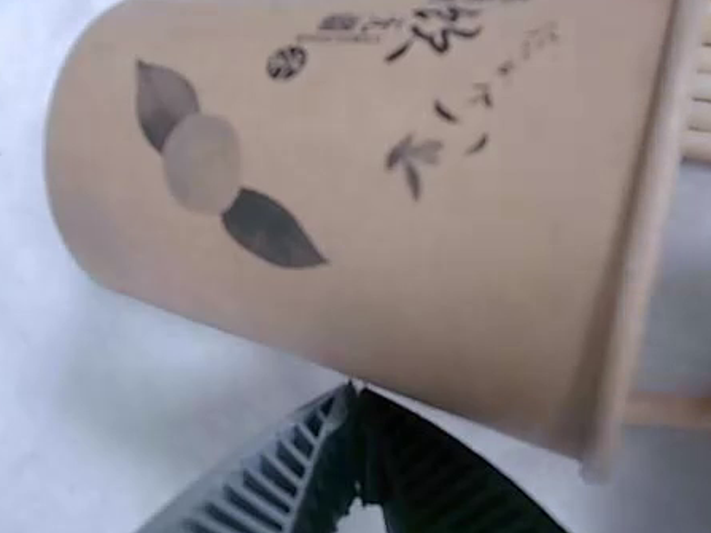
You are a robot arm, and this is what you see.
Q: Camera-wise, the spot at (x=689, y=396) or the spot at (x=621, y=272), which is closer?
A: the spot at (x=621, y=272)
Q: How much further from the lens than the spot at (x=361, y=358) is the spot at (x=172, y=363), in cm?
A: approx. 4.1 cm
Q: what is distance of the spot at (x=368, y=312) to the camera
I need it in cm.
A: approx. 9.3 cm
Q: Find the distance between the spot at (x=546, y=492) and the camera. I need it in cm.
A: approx. 13.1 cm
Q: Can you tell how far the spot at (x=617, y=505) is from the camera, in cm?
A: approx. 12.9 cm
